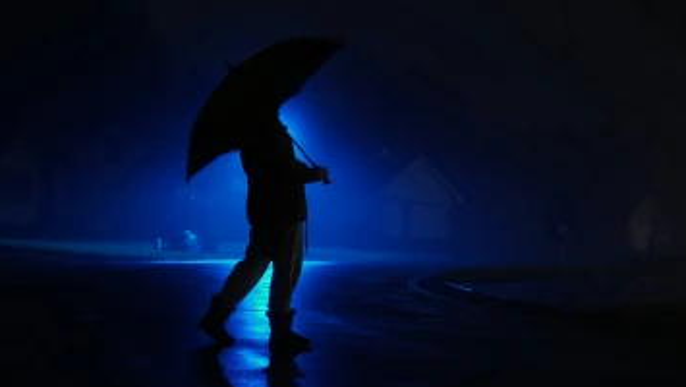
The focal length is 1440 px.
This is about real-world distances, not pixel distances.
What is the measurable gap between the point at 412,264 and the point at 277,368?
94.5ft

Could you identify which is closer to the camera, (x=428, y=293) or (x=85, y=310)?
(x=85, y=310)

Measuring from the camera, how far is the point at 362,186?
78631 millimetres

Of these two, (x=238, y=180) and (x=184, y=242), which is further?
(x=238, y=180)

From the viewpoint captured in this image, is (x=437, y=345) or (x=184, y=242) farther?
(x=184, y=242)

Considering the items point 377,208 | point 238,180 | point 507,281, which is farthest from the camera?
point 377,208

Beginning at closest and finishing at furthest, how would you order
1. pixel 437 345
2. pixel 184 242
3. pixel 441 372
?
pixel 441 372 → pixel 437 345 → pixel 184 242

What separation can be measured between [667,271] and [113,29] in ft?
92.4

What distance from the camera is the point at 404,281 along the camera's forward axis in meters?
26.6

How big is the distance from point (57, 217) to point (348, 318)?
53.7 m

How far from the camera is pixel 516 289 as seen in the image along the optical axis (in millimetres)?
22787

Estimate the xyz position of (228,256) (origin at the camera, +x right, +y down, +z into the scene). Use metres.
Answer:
(-3.35, 1.85, 42.27)

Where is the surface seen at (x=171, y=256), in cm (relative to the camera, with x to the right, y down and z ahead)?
(-480, 176, 4003)

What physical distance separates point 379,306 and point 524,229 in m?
60.5

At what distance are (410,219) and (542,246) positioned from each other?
810 cm

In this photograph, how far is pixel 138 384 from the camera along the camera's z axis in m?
9.61

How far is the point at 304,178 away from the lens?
11853 millimetres

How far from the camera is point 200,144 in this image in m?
12.2

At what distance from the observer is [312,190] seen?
6854cm

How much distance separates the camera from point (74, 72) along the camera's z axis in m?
52.4

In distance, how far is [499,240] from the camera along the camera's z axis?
7591 centimetres

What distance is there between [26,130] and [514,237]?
32.0 m

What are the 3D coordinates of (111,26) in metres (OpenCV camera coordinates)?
(-8.69, -6.26, 53.29)
